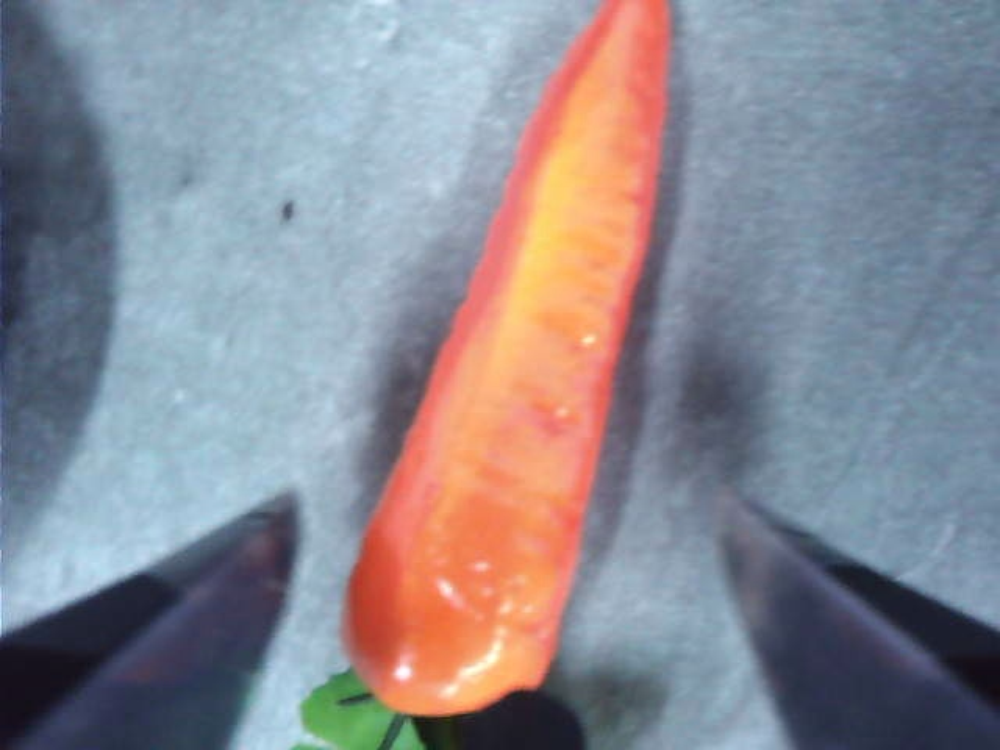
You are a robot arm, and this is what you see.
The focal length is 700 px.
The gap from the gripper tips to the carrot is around 2.2 cm.
